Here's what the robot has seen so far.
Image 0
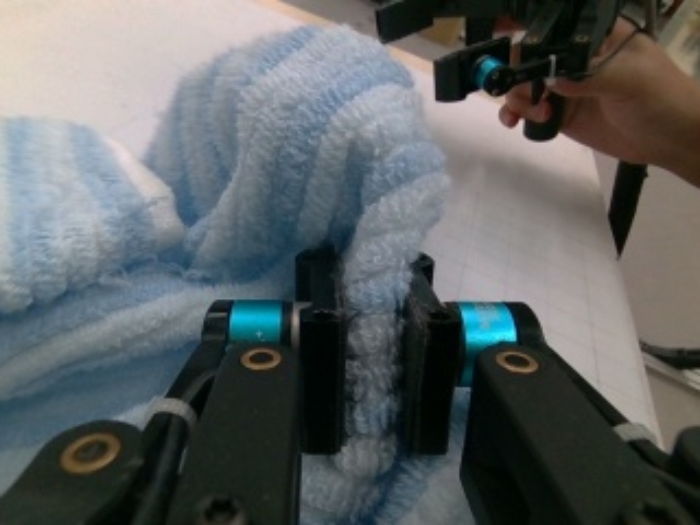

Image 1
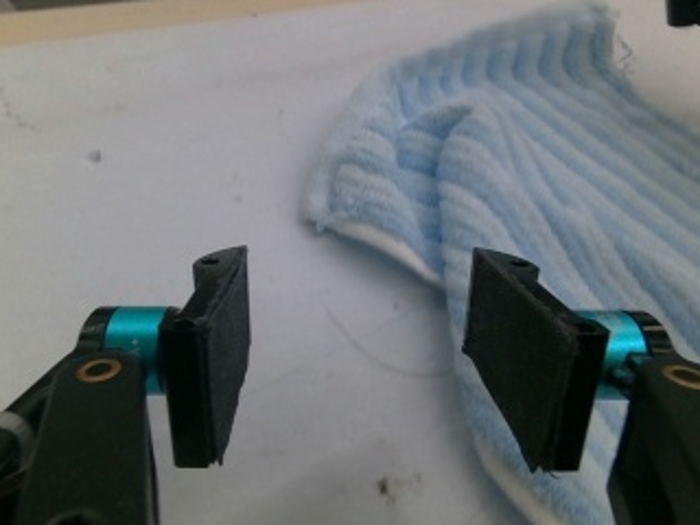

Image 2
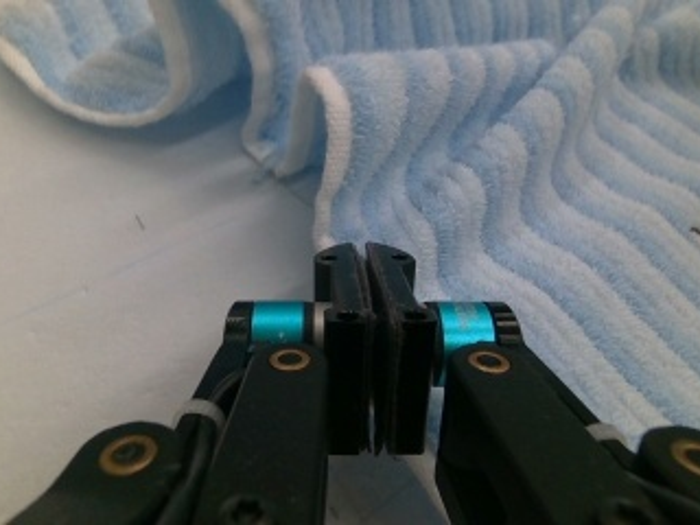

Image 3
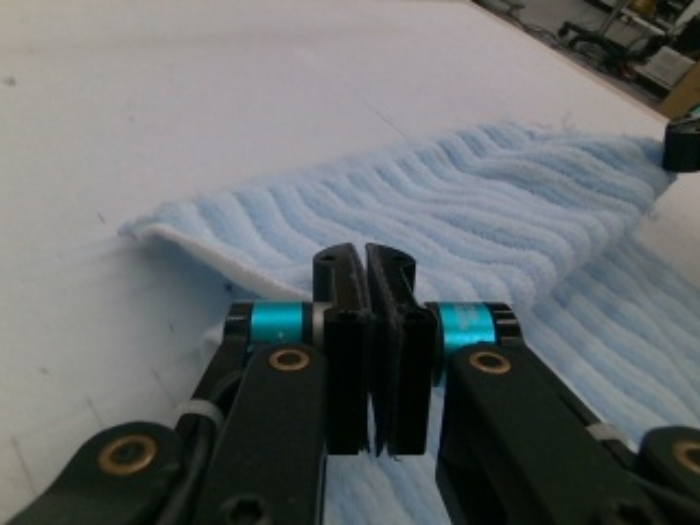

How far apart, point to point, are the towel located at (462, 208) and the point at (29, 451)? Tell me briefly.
I get 193 mm.
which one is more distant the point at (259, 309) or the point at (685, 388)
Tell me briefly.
I'd go with the point at (685, 388).
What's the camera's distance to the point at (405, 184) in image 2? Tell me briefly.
It's 128 mm away.
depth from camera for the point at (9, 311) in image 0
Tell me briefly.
It's roughly 93 mm from the lens.
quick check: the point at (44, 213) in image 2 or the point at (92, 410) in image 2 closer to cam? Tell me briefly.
Should be the point at (92, 410) in image 2.
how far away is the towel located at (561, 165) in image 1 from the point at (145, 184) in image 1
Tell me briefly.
Roughly 189 mm.
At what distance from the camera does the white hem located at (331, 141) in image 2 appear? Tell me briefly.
Depth: 110 mm.
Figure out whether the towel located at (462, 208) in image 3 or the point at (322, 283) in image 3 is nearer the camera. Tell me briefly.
The point at (322, 283) in image 3 sits closer.
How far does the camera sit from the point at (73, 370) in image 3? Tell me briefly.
134 mm or so.
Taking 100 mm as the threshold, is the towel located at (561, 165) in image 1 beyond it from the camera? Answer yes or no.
yes
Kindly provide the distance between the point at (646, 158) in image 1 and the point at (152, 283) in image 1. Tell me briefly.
It's about 248 mm.
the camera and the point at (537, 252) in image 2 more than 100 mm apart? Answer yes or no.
yes
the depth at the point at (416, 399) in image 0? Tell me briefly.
85 mm or so.
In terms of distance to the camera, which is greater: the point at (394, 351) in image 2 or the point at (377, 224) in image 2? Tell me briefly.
The more distant is the point at (377, 224) in image 2.
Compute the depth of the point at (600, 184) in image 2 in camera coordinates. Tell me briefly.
Its depth is about 169 mm.
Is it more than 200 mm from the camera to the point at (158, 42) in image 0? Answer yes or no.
yes
